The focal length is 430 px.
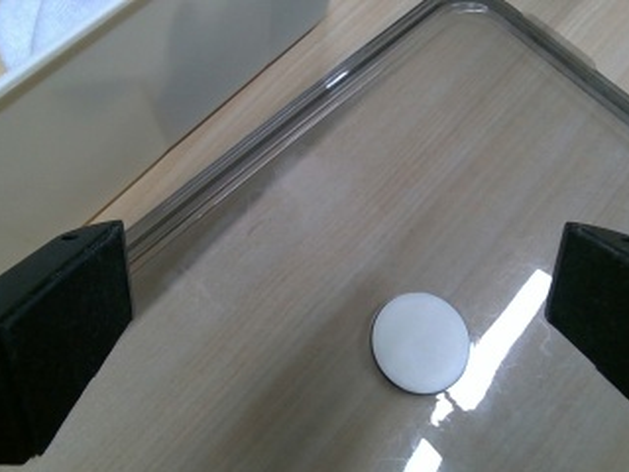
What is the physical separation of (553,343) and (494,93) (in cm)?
11.1

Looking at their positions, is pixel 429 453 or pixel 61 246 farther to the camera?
pixel 429 453

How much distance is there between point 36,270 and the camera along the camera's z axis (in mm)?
68

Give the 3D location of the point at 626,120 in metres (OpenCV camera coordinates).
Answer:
(0.142, -0.053, 0.195)

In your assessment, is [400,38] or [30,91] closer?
[30,91]

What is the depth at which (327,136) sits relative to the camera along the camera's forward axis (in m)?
0.182

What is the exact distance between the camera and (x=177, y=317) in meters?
0.155

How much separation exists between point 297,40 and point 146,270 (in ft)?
0.396

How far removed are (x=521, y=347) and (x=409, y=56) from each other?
13.5 cm

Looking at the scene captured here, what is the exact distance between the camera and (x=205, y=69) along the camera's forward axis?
15.0 cm

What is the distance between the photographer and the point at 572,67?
202 millimetres

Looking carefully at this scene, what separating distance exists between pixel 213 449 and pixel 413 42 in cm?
19.1

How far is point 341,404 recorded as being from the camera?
0.492 feet

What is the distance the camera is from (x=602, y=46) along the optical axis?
208 millimetres

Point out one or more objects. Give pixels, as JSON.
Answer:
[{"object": "clear lid", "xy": [523, 168]}]

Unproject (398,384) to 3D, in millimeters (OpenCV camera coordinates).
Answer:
(29, 52, 149)

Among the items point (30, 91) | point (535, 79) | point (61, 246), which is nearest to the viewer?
point (61, 246)

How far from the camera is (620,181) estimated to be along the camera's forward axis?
0.185 metres
